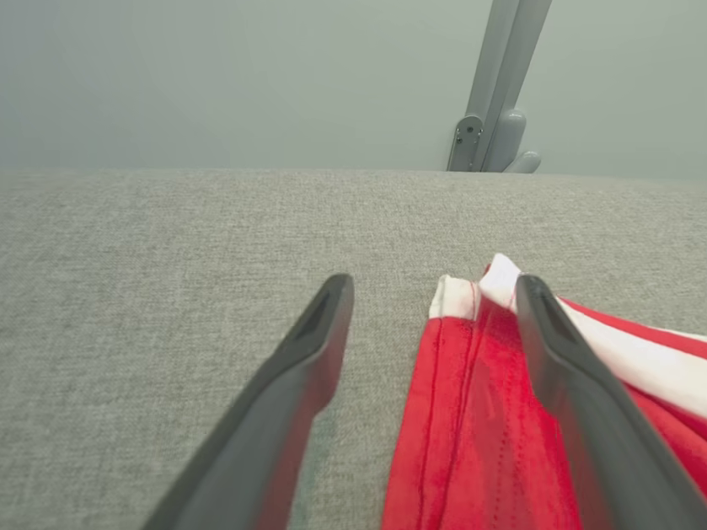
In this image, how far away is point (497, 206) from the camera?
209mm

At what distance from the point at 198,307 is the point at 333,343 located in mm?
76

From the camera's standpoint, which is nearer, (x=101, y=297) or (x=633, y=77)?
(x=101, y=297)

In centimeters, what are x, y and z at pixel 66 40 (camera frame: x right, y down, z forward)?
(-27.3, -21.5, 42.6)

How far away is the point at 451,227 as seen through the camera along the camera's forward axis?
192 mm

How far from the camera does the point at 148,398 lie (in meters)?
0.13

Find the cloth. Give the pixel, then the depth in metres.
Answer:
[464,447], 0.112 metres

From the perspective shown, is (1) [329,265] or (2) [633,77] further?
(2) [633,77]

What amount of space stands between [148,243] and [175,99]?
36.5 centimetres

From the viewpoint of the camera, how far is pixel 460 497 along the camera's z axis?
103 millimetres

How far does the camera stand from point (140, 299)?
0.15 meters

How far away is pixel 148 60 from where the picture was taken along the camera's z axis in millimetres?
444

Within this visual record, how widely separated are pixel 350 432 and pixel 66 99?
50.8 centimetres

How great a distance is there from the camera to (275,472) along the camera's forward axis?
6.9cm

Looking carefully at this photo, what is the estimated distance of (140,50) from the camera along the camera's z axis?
43.6cm

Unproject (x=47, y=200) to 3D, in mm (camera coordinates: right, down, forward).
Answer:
(-127, -27, 190)

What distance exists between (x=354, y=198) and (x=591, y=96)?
0.46 m

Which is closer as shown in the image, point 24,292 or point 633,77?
point 24,292
